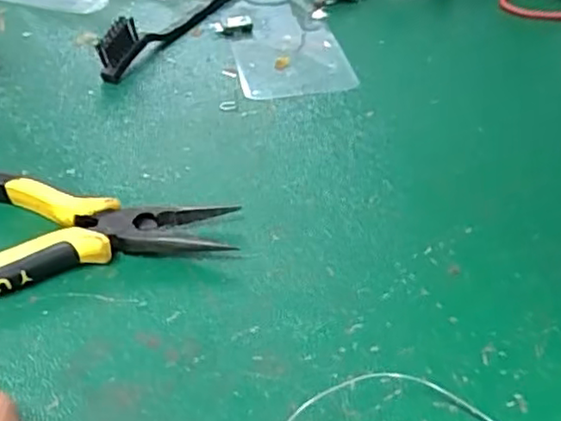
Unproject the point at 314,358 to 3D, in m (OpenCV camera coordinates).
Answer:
(0.013, 0.058, 0.257)

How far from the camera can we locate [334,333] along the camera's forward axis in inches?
10.49

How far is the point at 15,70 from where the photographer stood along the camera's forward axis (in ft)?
1.414

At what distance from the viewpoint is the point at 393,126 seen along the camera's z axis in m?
0.385

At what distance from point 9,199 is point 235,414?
16.6 centimetres

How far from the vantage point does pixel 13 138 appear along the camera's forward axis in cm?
37.5

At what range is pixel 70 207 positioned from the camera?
0.304m

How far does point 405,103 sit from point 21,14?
0.301m

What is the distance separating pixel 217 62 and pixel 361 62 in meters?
0.094

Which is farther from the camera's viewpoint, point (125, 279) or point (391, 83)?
point (391, 83)

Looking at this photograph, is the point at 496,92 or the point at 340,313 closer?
the point at 340,313

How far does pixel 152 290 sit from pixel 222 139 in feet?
0.397

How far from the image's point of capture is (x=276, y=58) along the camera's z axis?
17.26 inches

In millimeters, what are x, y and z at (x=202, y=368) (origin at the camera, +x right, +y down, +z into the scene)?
(-31, 62, 253)

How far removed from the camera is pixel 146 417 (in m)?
0.236

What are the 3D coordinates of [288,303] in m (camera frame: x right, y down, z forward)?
(0.003, 0.039, 0.278)

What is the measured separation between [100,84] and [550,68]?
0.925ft

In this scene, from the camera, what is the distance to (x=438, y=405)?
240mm

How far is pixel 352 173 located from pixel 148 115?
130 mm

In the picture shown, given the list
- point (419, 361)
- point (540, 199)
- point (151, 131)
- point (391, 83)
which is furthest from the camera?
point (391, 83)

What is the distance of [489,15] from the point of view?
0.491 m

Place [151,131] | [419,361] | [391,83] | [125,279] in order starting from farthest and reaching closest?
[391,83], [151,131], [125,279], [419,361]

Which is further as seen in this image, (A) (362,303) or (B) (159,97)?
(B) (159,97)
